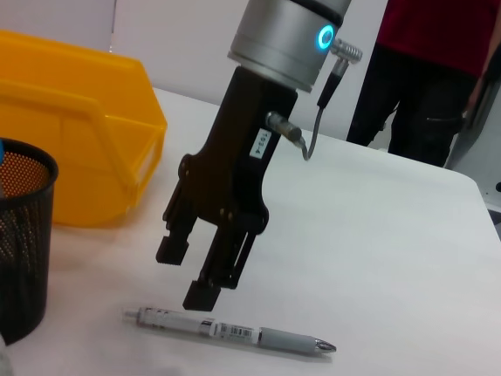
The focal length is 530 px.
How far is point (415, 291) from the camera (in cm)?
48.1
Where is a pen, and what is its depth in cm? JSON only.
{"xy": [229, 331], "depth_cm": 36.7}
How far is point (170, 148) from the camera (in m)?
0.647
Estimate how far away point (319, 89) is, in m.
0.842
